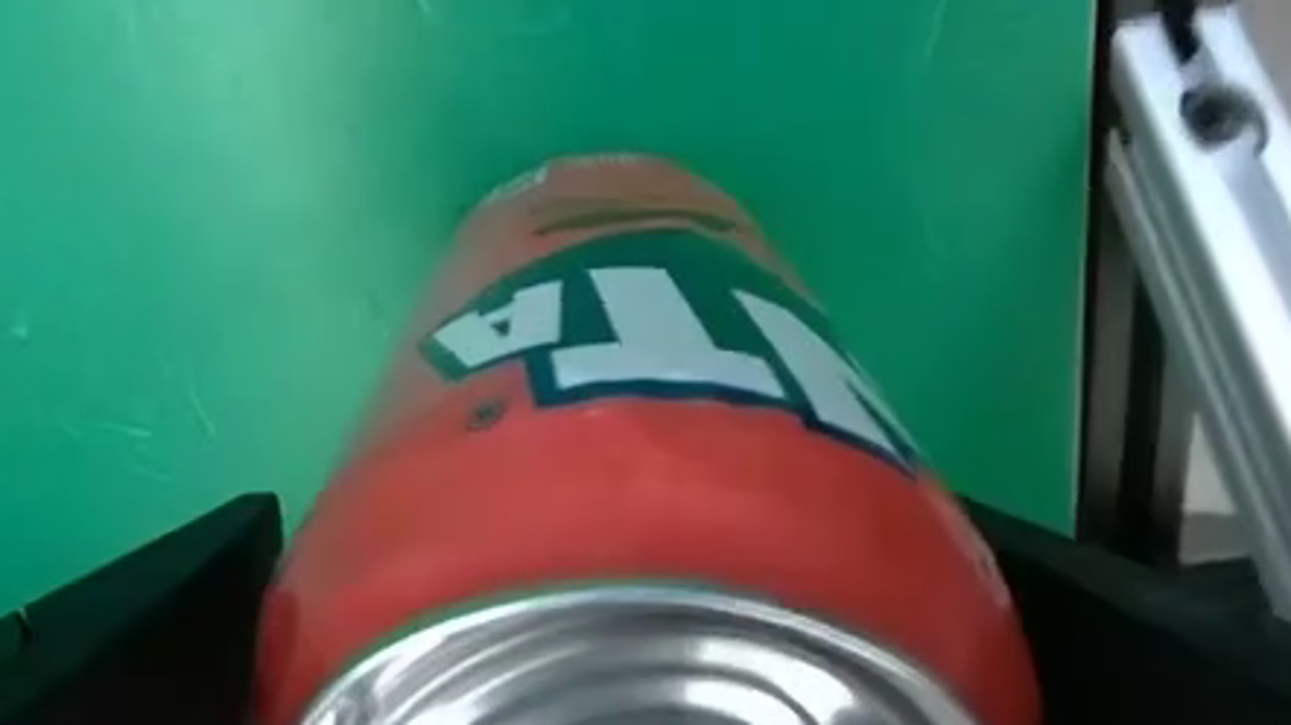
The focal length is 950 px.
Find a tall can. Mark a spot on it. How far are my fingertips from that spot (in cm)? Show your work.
Where the fingertips would meet: at (599, 536), depth: about 11.0 cm
Tall can: at (641, 653), depth: about 6.3 cm
Forward = object depth - fingertip depth = 6.3 - 11.0 = -4.7 cm
Right of the fingertips: about -0.2 cm
Down from the fingertips: about 0.0 cm
Total distance = sqrt(forward^2 + right^2 + down^2) = sqrt((-4.7)^2 + (-0.2)^2 + 0.0^2) = 4.7 cm
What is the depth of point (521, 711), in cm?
6.4
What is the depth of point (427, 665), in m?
0.062
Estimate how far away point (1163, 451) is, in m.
0.166
